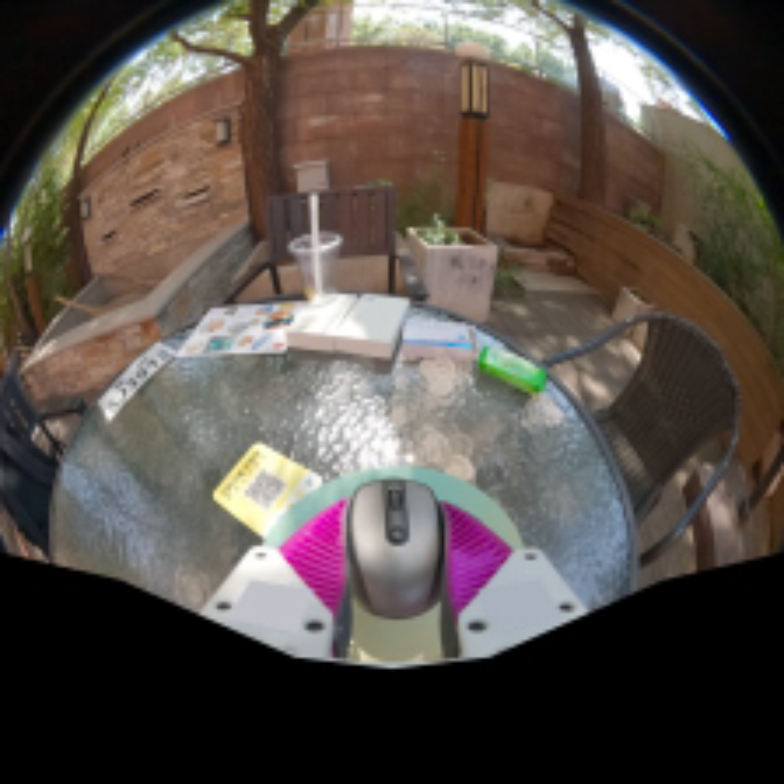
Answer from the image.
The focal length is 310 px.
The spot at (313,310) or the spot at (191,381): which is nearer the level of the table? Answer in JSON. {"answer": "spot at (191,381)"}
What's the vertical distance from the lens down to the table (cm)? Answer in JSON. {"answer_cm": 25.7}
